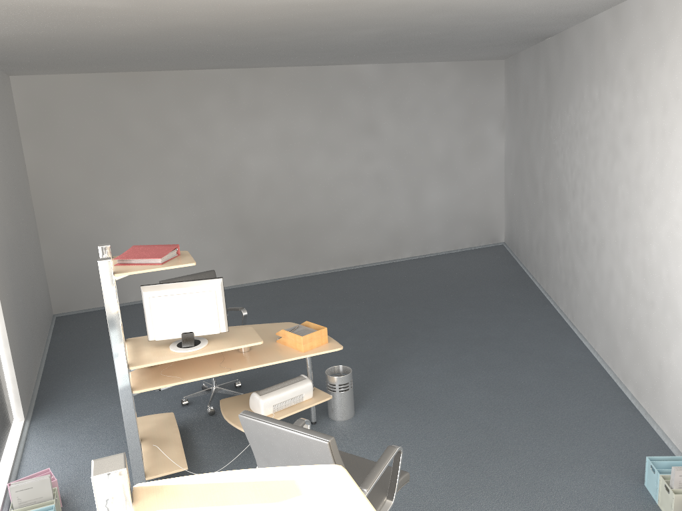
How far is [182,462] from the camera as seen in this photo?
3.88m

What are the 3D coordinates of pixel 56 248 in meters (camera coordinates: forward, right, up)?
(7.49, -3.61, 0.09)

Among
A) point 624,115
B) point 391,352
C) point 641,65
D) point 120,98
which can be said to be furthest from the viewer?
point 120,98

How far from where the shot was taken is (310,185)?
8577 millimetres

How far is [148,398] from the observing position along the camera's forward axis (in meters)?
5.15

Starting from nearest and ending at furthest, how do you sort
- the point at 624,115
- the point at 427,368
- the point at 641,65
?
the point at 641,65 → the point at 624,115 → the point at 427,368

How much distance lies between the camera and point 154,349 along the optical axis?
382 centimetres

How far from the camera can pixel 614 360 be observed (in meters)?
4.98

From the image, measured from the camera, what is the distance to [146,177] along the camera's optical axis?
7.72 m

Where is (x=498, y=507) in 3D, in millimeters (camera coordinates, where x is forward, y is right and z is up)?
(3456, 922, -1475)

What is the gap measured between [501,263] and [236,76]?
4638mm

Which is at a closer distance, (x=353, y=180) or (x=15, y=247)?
(x=15, y=247)

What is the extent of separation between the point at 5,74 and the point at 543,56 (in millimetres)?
6166

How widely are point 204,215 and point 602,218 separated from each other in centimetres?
510

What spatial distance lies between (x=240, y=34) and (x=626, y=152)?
320cm

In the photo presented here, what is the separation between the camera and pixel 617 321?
16.0 feet

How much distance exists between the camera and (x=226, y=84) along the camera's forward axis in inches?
310

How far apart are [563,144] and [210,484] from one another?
5.82 meters

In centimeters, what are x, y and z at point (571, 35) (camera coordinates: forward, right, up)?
(582, 227, 217)

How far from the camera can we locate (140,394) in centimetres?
522

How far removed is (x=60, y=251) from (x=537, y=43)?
21.2 feet

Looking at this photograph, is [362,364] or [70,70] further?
[70,70]

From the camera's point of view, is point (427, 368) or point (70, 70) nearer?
point (427, 368)
